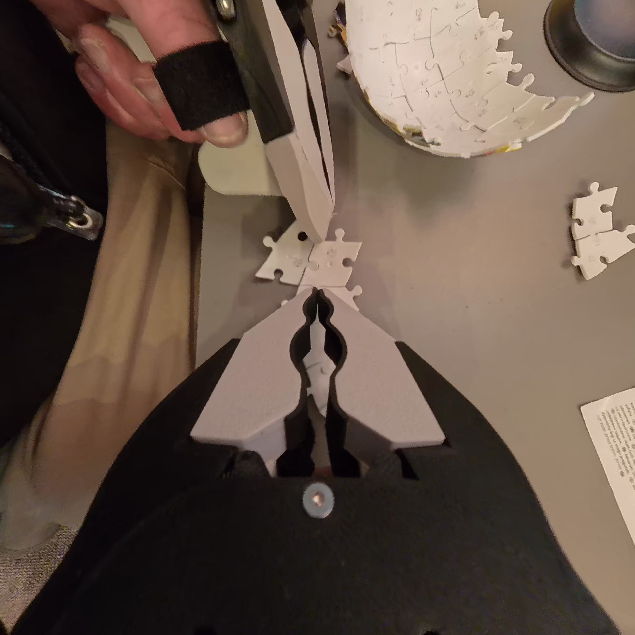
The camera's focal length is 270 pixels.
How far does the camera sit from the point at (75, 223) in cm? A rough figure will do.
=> 11
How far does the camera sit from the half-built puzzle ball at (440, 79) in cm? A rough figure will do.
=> 17
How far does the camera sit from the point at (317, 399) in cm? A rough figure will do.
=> 15
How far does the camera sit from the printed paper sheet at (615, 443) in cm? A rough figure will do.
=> 15
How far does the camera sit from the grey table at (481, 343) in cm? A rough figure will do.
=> 16
